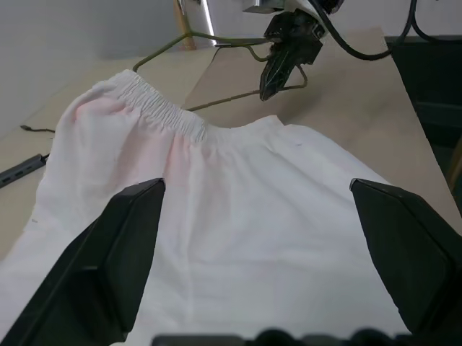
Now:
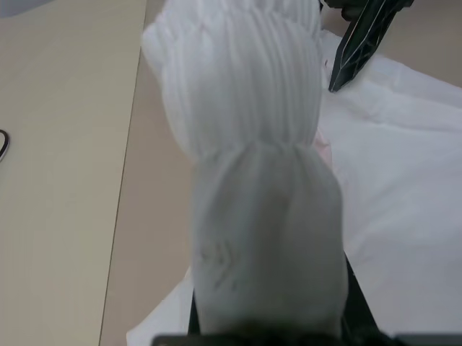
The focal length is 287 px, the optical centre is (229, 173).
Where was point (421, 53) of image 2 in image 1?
[376, 162]
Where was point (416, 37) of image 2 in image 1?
[378, 151]
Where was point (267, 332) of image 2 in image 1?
on the gripper
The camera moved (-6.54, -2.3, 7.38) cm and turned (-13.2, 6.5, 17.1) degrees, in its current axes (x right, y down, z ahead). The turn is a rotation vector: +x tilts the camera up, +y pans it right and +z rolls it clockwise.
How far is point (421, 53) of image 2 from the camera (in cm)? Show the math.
In image 1: (376, 162)
Lens distortion: small
With the camera's turn undone = (376, 162) rotated by (13.2, -6.5, -17.1) degrees = (324, 58)
Shift in x = 324 - 421 = -97 px
Pixels from centre = 324 - 229 = 95 px
Depth = (focal length × move right - pixels from centre × move ahead) / shift = (287 × (-6.54) - 95 × 7.38) / (-97) = (-1876.98 - 701.1) / (-97) = -2578.08 / (-97) = 26.6 cm
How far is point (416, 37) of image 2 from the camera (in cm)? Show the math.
In image 1: (378, 151)
Lens distortion: too large to triangulate
Estimated depth ≈ 27.7 cm
